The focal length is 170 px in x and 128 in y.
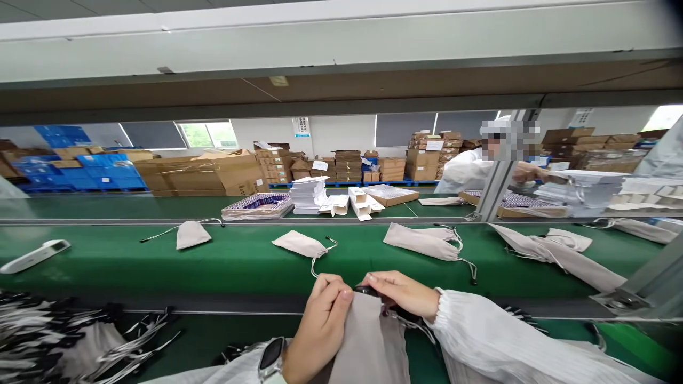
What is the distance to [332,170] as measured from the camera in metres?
3.39

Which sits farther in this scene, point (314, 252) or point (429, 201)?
point (429, 201)

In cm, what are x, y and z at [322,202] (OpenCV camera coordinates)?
(-10.1, 5.2, 69.5)

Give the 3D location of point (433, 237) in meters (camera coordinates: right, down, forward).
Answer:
(0.230, 0.155, 0.439)

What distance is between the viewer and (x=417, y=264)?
1.320 feet

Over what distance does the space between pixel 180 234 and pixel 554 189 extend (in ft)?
4.64

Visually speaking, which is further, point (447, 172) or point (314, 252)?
point (447, 172)

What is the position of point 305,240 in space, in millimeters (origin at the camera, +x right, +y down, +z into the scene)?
(-111, 168, 451)

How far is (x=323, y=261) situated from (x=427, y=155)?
3.44 metres

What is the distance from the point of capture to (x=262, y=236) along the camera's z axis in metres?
0.54

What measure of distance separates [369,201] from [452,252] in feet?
1.18

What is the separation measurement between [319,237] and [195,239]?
39.5 cm

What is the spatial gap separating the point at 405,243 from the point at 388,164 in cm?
298.1

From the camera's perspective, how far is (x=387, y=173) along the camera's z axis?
3278mm

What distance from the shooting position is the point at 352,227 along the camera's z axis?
57.7cm

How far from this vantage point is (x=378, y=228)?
56.3cm

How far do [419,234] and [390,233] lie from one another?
0.08m

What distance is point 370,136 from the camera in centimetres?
419.5

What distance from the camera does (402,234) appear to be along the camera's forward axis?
0.46 m

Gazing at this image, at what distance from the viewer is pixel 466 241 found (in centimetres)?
53.2
